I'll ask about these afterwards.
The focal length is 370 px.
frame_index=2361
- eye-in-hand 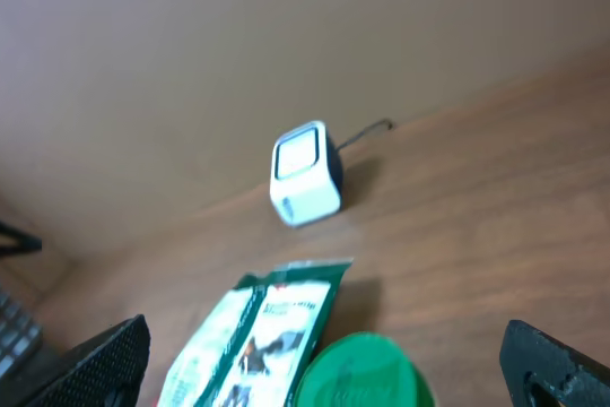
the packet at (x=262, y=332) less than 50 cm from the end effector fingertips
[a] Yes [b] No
a
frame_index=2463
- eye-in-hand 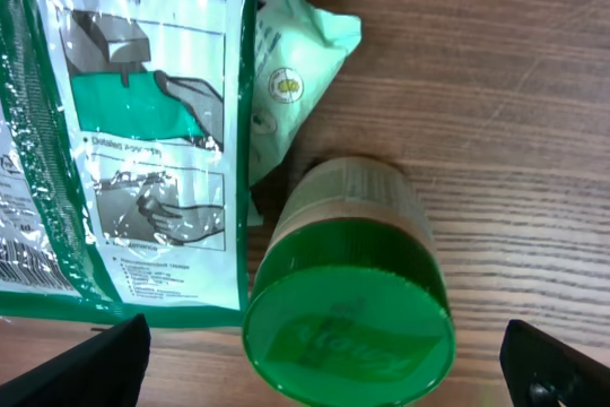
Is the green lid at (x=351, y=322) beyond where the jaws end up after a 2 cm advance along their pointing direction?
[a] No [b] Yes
a
